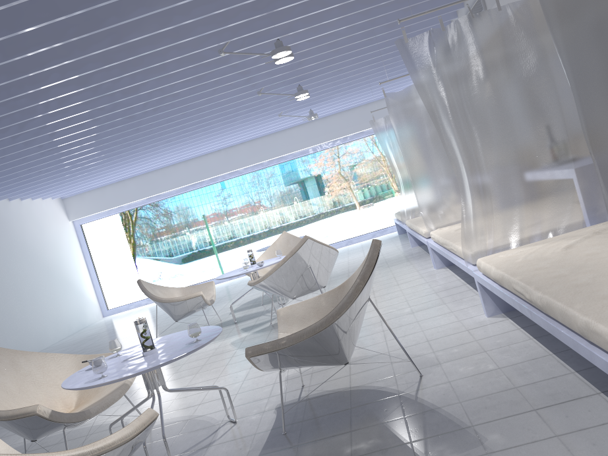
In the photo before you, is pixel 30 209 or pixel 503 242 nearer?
pixel 503 242

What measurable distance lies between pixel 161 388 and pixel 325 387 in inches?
66.7

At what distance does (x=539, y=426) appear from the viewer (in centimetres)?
216

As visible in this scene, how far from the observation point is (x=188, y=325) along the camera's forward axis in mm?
2907

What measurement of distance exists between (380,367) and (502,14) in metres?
2.31

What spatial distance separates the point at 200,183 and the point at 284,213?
2290 millimetres

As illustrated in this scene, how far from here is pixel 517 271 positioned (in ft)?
9.62

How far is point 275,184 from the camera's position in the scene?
12855 mm

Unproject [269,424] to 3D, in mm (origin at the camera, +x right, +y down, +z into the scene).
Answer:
(-179, 1013, 3023)

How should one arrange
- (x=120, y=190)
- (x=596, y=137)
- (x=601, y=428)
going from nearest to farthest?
(x=596, y=137)
(x=601, y=428)
(x=120, y=190)

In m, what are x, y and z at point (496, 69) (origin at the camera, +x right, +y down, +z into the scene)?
(1.20, -0.99, 3.64)

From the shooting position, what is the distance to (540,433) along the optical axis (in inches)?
82.8

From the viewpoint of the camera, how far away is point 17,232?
9.59 meters

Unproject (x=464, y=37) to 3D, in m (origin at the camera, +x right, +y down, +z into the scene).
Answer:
(1.01, -1.20, 3.67)

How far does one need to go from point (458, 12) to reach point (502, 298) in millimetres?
4082

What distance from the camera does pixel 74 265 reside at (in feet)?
36.5

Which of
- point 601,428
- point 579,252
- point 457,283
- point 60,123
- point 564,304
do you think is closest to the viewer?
point 601,428

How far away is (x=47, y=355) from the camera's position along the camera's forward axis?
12.1 ft

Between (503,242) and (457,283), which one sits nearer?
(503,242)

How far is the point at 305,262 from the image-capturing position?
5288 millimetres

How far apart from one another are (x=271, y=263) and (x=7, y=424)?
11.1 ft

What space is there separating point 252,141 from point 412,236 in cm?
424

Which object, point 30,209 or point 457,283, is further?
point 30,209
